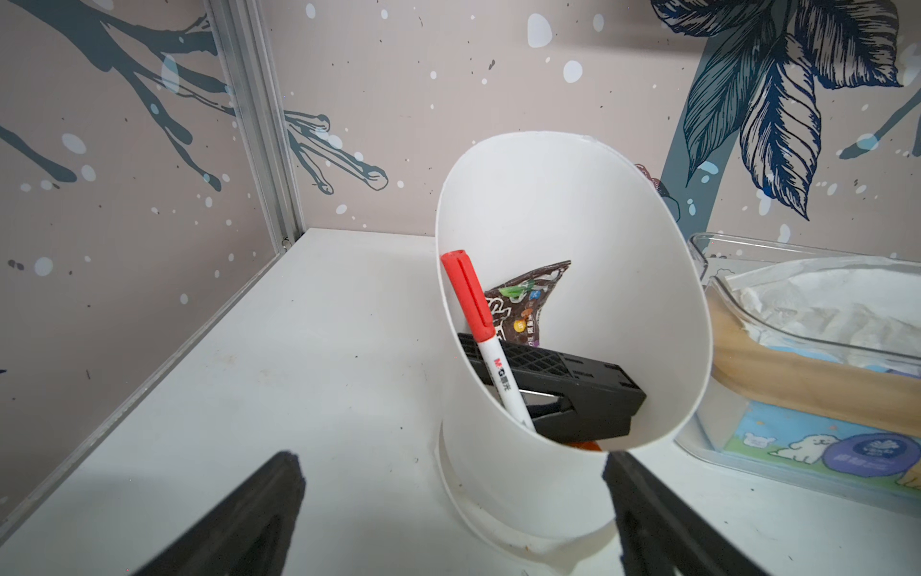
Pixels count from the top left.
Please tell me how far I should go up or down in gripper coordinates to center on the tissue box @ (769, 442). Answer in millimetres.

It's 86 millimetres down in the gripper's frame.

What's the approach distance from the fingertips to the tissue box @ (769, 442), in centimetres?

Roughly 7.4 centimetres.

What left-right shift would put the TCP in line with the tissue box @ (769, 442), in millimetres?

195 millimetres right or so.

